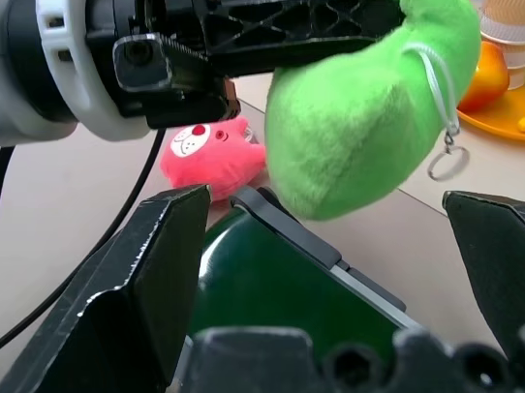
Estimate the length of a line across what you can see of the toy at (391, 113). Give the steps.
Physical span ≈ 4.2 cm
Edges: (328, 58), (431, 149)
Span in the image = √((431 - 328)² + (149 - 58)²) = 137 px
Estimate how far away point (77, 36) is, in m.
0.108
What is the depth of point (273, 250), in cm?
24.5
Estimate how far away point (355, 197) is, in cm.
10.9
